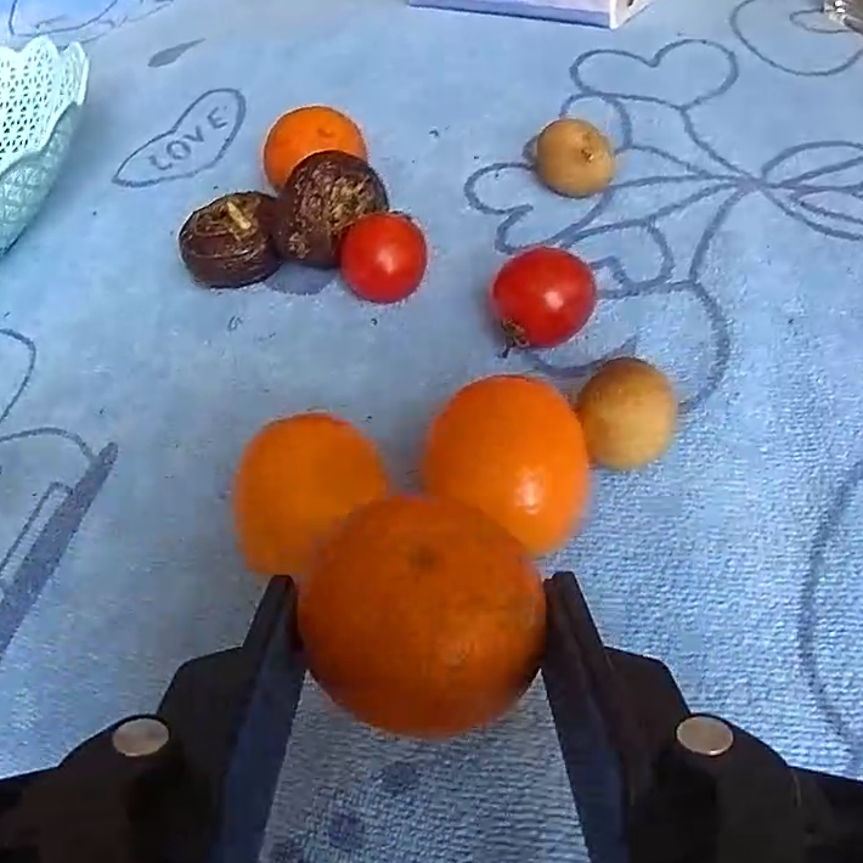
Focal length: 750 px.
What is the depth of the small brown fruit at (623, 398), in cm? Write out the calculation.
Real size ≈ 2.6 cm
Edge pixels: (611, 361), (645, 464)
Size in the image = √((645 - 611)² + (464 - 361)²) = 108 px
Distance from the camera = focal length × real size / size in the image = 750 × 2.6 / 108 = 18.1 cm
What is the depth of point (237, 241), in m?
0.241
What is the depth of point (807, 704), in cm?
13.3
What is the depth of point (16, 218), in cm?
27.2
